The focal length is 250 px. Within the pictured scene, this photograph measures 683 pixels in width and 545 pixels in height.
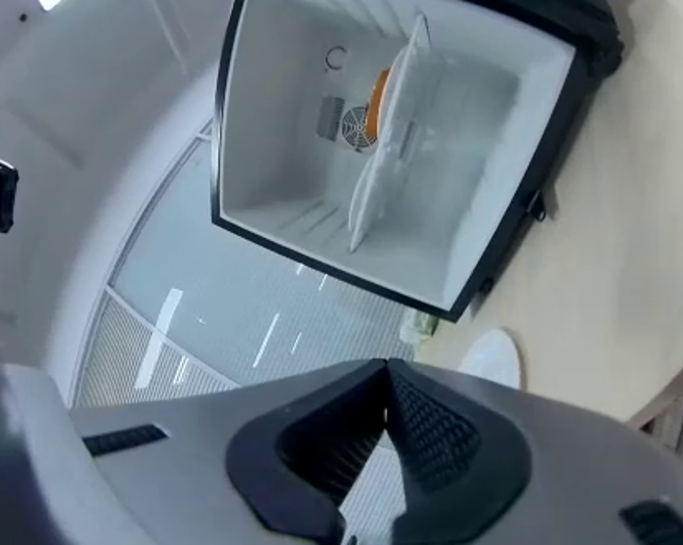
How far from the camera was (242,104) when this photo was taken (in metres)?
0.337

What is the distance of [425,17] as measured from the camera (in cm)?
19.9

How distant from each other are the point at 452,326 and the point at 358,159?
39.8cm

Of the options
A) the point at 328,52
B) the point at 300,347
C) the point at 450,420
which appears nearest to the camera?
the point at 450,420

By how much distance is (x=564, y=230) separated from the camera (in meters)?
0.191

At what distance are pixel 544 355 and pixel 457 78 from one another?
45.7 cm

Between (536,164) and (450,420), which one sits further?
(536,164)

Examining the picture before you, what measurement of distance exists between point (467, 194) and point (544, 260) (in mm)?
262

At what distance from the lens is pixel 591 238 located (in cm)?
15.0

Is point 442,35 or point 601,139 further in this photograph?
point 442,35

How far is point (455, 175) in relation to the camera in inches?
16.87

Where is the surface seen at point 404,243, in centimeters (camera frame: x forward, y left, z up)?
(46.2, -11.9, 5.4)

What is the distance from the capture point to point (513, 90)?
290 mm

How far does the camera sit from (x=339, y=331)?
3.707 feet

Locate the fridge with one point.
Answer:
(392, 136)

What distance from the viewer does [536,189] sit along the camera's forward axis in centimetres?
22.4

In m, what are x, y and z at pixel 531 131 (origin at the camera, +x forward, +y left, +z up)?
(0.203, -0.211, 0.159)

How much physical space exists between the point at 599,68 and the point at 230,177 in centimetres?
53.2
